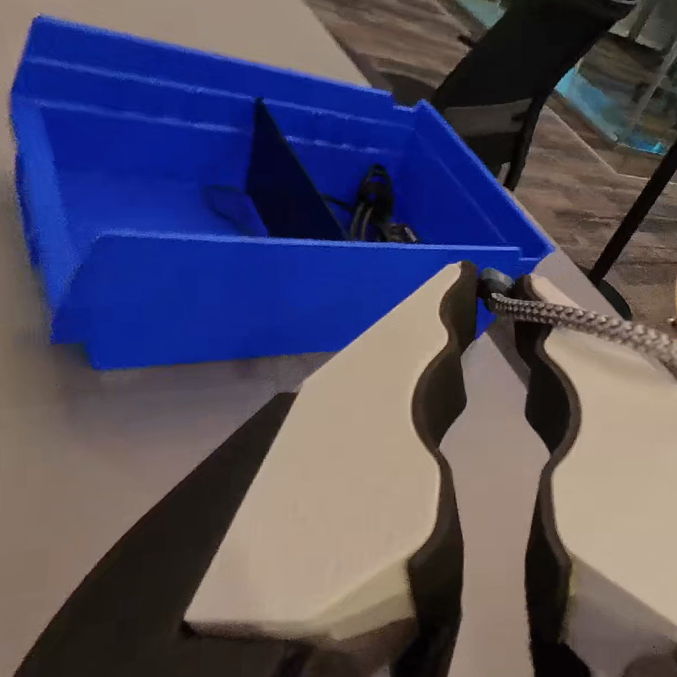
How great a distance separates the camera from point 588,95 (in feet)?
12.76

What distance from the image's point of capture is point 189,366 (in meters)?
0.39

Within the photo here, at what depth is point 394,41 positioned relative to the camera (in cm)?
344.7

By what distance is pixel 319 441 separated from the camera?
0.294 feet

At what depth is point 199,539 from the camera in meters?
0.08

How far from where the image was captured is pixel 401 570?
6.9cm

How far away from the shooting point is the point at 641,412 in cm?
8.4

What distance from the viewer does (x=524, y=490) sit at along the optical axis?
0.38 meters

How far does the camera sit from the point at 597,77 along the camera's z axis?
14.961ft
